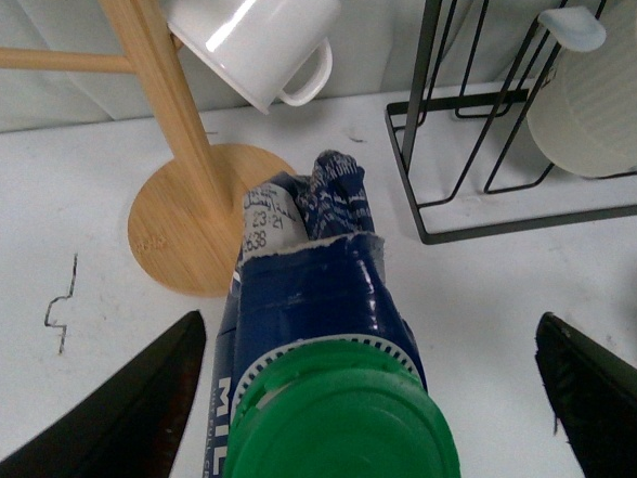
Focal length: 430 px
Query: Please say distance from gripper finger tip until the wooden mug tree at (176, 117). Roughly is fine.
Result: Looks like 6 inches.
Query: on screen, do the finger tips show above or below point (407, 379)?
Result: In the picture, the finger tips are above point (407, 379).
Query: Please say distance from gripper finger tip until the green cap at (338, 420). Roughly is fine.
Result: Looks like 2 inches.
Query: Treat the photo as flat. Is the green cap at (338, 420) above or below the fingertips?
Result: In the photo, the green cap at (338, 420) is below the fingertips.
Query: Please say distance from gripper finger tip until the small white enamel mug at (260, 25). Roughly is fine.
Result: Looks like 6 inches.
